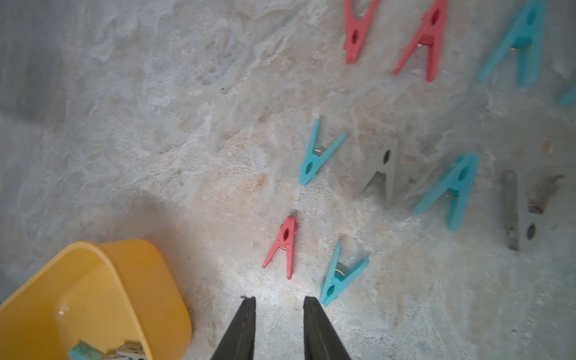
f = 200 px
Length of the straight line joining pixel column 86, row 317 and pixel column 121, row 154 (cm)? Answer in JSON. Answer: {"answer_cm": 22.2}
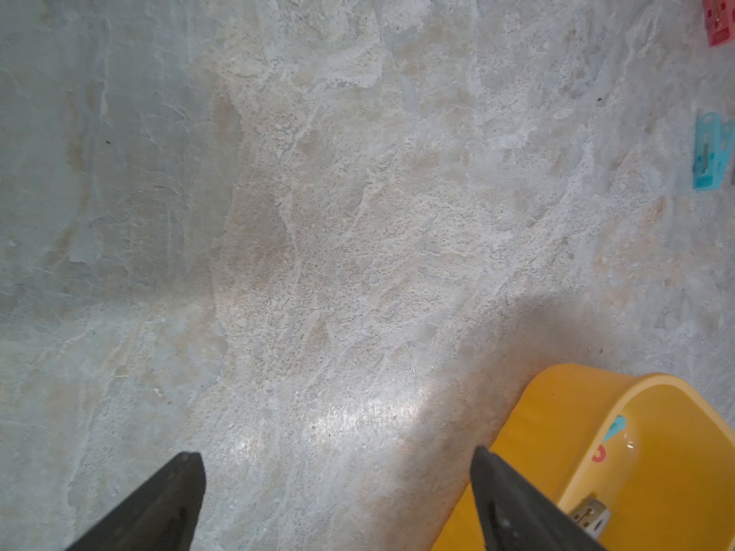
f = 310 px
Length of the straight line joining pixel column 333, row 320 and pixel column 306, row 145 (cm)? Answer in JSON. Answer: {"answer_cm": 9.9}
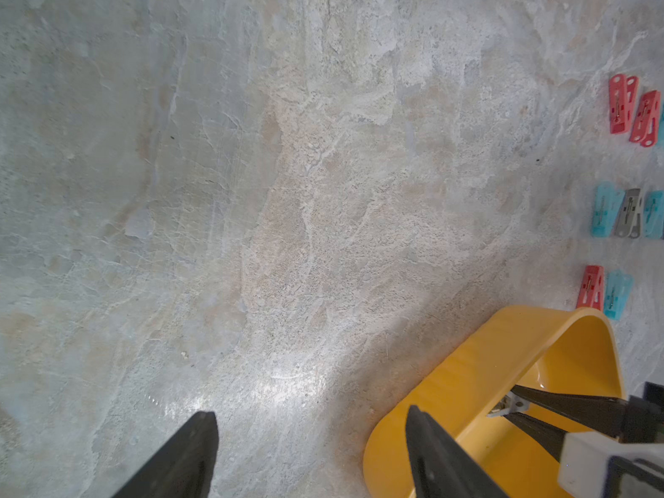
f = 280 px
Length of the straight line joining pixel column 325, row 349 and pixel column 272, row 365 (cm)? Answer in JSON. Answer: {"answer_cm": 4.1}
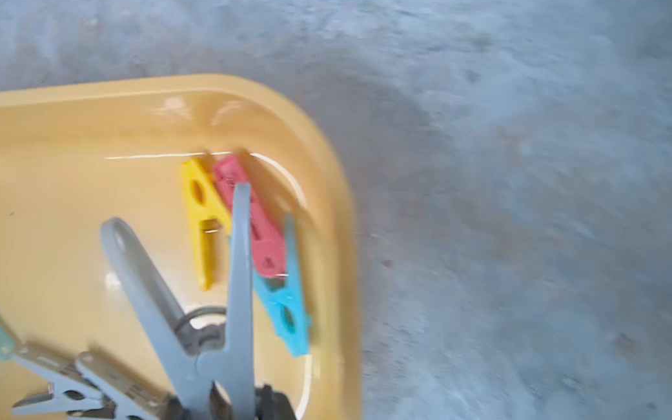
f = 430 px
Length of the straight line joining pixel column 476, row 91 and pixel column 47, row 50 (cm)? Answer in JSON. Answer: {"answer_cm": 22.1}
